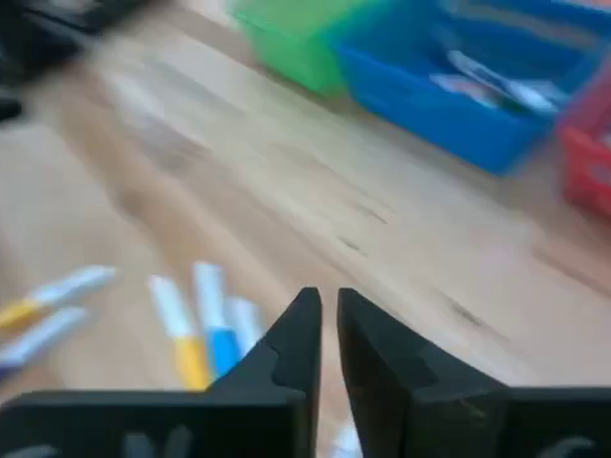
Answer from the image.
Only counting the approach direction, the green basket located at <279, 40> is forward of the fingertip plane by 10.9 inches.
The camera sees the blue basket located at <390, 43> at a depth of 12.5 inches.
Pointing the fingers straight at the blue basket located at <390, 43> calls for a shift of 2.6 inches to the right and 3.1 inches up.
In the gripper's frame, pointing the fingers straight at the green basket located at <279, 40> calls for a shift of 0.7 inches to the left and 3.3 inches up.
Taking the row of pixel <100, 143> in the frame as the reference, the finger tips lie below it.
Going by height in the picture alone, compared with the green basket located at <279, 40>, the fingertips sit lower.
